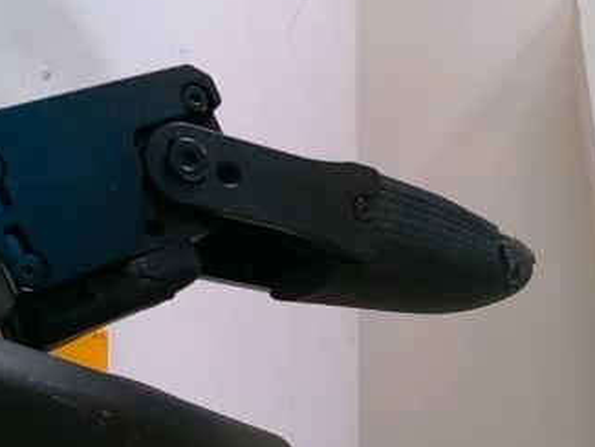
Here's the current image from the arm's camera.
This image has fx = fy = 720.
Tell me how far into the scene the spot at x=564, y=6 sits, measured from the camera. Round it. Approximately 75 centimetres.
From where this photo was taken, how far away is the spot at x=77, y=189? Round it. Approximately 8 centimetres.
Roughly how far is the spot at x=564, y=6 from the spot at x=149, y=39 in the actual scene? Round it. Approximately 52 centimetres.
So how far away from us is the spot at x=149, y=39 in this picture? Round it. Approximately 38 centimetres.
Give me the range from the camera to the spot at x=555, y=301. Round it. Approximately 65 centimetres.
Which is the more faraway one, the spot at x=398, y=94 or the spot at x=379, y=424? The spot at x=398, y=94.
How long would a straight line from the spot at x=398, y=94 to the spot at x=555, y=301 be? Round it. Approximately 27 centimetres.
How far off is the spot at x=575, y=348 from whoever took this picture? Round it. Approximately 63 centimetres.
